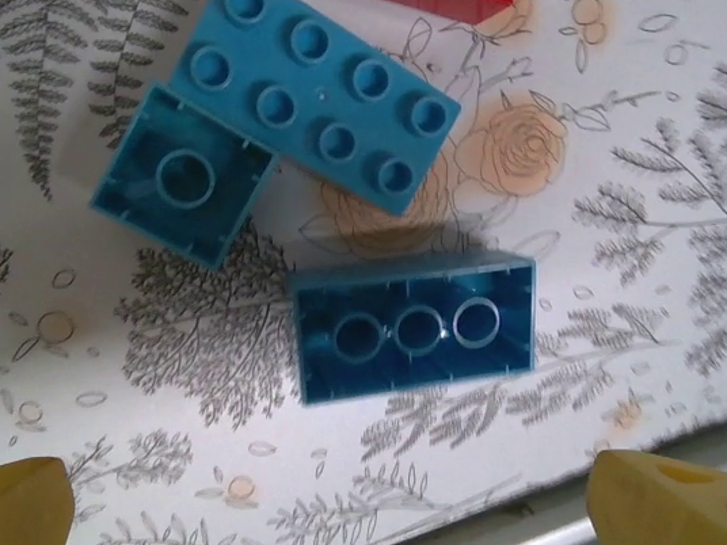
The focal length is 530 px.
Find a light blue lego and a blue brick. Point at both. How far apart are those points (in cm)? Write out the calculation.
Light blue lego: pixel (183, 180), depth ≈ 12.2 cm
Blue brick: pixel (267, 65), depth ≈ 11.9 cm
Difference in the image plane ≈ 3.2 cm
Depth difference = 12.2 - 11.9 = 0.3 cm
Distance = √(difference in the image plane² + depth difference²) = √(3.2² + 0.3²) = 3.2 cm
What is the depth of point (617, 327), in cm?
17.2
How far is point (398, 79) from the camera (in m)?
0.125
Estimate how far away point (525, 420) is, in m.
0.173
